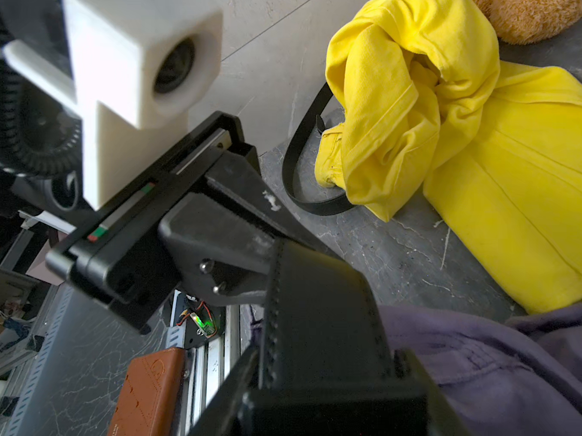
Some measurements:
### The brown wallet @ (142,418): how far above or below the gripper axis, as the wrist camera sees it?
[A] 31.8 centimeters down
[B] 31.8 centimeters up
[A] 31.8 centimeters down

### find the forward offset of the brown wallet @ (142,418) from the fingertips along the gripper's pointing direction
[A] 7.7 centimeters
[B] 28.3 centimeters
[C] 14.7 centimeters
[D] 54.4 centimeters
[C] 14.7 centimeters

### Which way is the brown wallet @ (142,418), left or right of the gripper jaws?
[A] right
[B] left
[B] left

